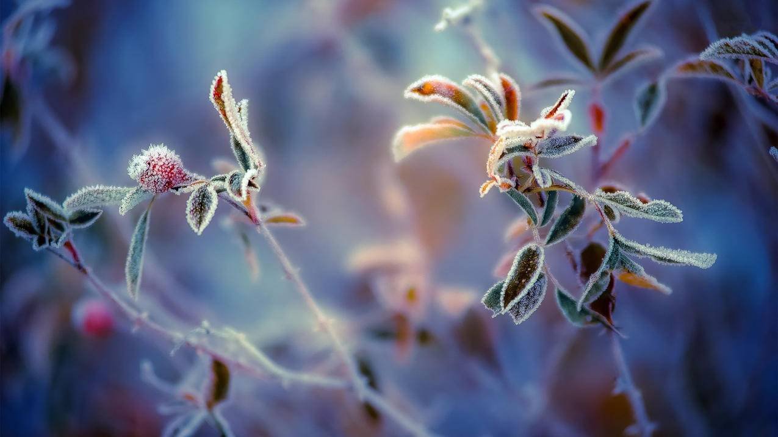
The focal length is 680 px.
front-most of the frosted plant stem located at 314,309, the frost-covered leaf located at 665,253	The frost-covered leaf
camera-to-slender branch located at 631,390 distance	17.8 centimeters
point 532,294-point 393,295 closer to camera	Point 532,294
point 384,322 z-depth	25.3 centimeters
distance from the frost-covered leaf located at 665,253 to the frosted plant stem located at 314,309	8.4 centimeters
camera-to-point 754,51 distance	15.7 centimeters
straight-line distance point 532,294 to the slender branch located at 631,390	5.0 centimeters
